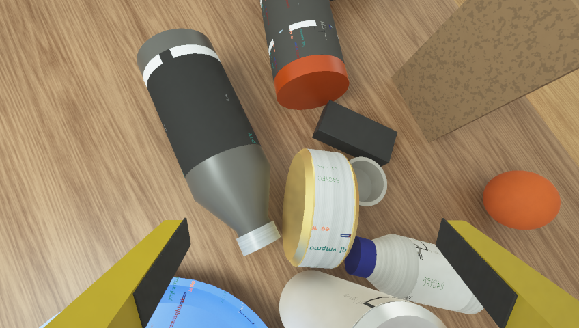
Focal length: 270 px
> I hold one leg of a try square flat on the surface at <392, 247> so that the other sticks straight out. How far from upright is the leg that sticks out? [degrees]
44°
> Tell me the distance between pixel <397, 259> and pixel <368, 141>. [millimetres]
105 mm
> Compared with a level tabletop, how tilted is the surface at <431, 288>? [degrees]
27°
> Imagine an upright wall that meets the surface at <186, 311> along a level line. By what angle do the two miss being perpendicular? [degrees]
0°
